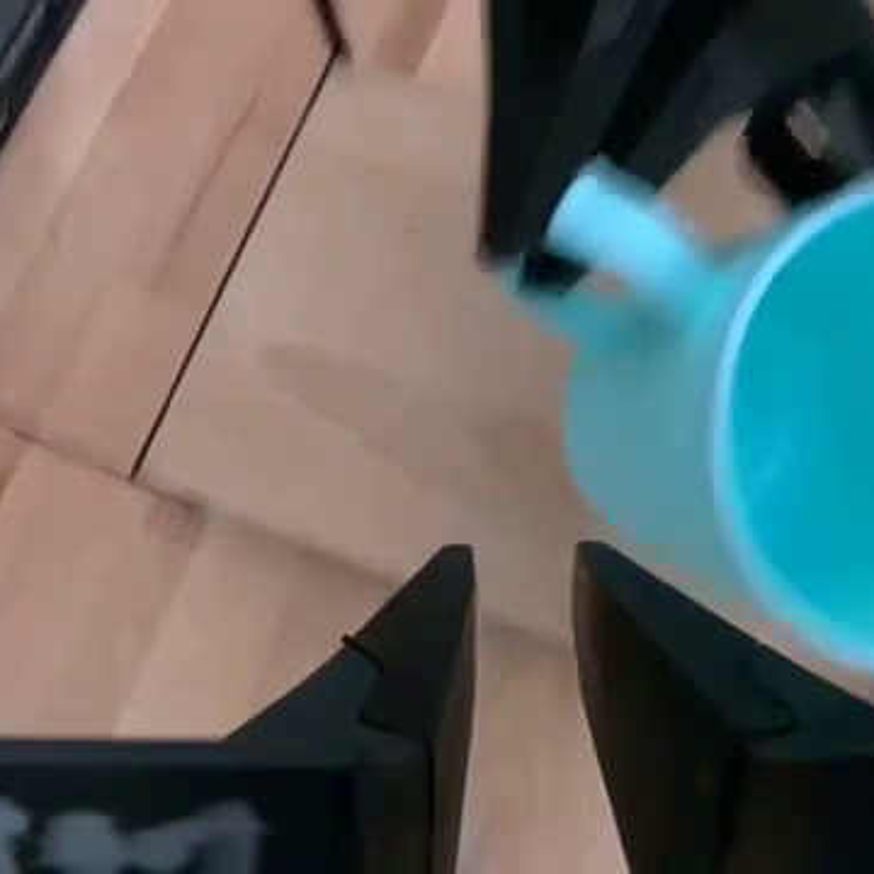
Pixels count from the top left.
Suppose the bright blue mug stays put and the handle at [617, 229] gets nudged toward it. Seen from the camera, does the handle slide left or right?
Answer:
right
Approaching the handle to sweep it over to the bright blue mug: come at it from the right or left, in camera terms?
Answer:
left
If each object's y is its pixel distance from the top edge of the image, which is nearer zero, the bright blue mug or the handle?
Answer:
the handle
